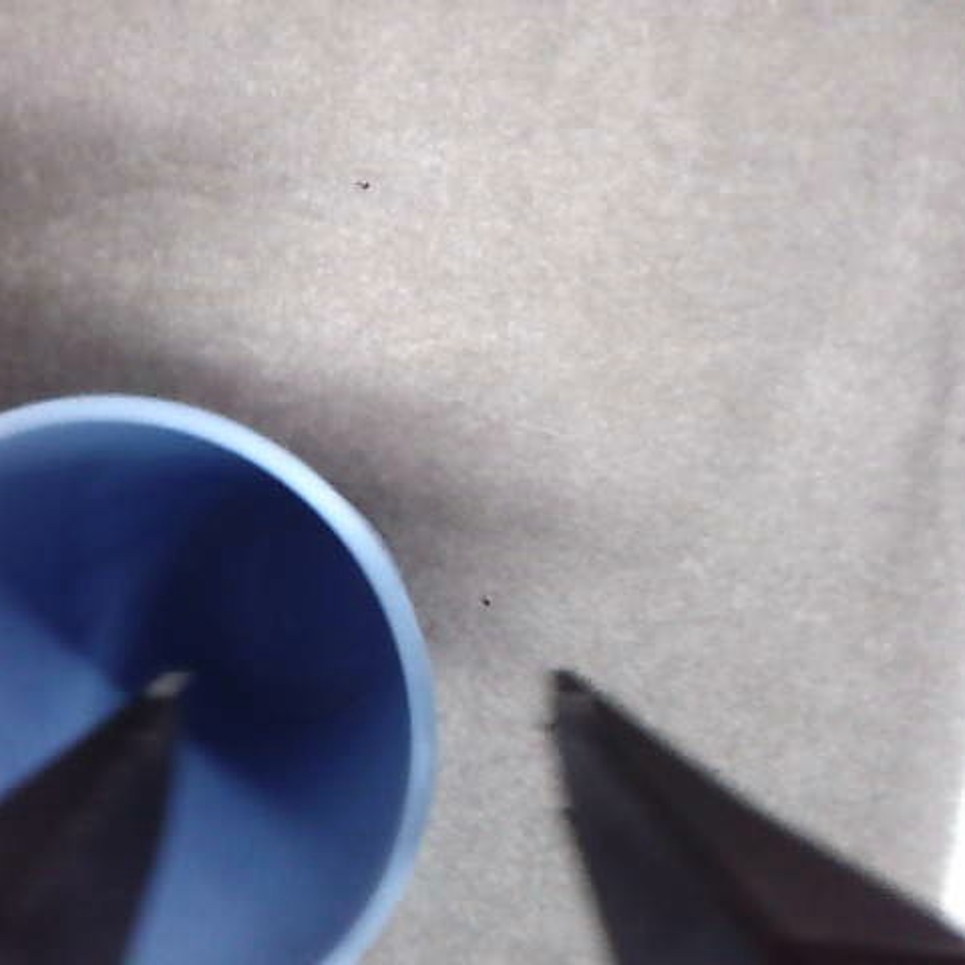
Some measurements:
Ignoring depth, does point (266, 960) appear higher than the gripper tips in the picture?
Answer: no
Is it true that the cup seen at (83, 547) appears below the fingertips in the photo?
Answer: no
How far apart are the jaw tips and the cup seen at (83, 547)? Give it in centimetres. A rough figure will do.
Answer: 8 centimetres
